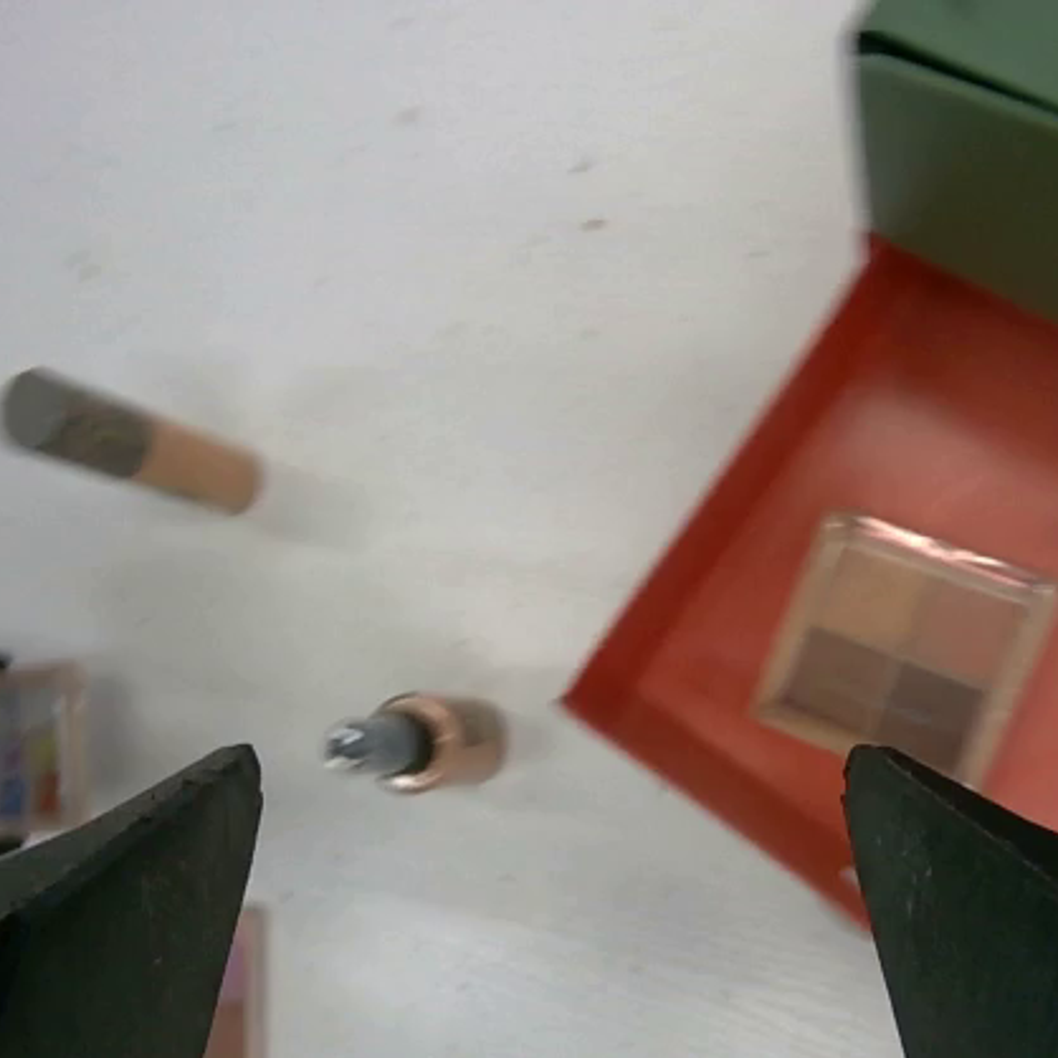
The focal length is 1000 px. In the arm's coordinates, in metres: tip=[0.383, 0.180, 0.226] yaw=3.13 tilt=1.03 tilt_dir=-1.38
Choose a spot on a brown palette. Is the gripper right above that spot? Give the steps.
Brown palette: pixel (909, 639)
Spot straight below the gripper: (725, 766)
Offset right in the picture ≈ 0.056 m
Offset up in the picture ≈ 0.037 m
Picture right, in the arm's axes = (cos(yaw), sin(yaw)) = (cos(3.13), sin(3.13)) = (-1.000, 0.012)
Picture up, in the arm's axes = (-sin(yaw), cos(yaw)) = (-0.012, -1.000)
Move = offset right * picture right + offset up * picture up = 0.056 * (-1.000, 0.012) + 0.037 * (-0.012, -1.000) = (-0.056, -0.036) m
New position = tip + move = (0.383, 0.180) + (-0.056, -0.036) = (0.327, 0.144) m
Distance to move = sqrt((-0.056)^2 + (-0.036)^2) = 0.067 m
Lined up (within 0.02 m)? 0.067 >= 0.02, so no
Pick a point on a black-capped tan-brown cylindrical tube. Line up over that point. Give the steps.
Black-capped tan-brown cylindrical tube: pixel (59, 418)
Spot straight below the gripper: (725, 766)
Offset right in the picture ≈ -0.219 m
Offset up in the picture ≈ 0.122 m
Picture right, in the arm's axes = (cos(yaw), sin(yaw)) = (cos(3.13), sin(3.13)) = (-1.000, 0.012)
Picture up, in the arm's axes = (-sin(yaw), cos(yaw)) = (-0.012, -1.000)
Move = offset right * picture right + offset up * picture up = -0.219 * (-1.000, 0.012) + 0.122 * (-0.012, -1.000) = (0.218, -0.125) m
New position = tip + move = (0.383, 0.180) + (0.218, -0.125) = (0.601, 0.055) m
Distance to move = sqrt(0.218^2 + (-0.125)^2) = 0.251 m
Already lined up (within 0.02 m)? 0.251 >= 0.02, so no
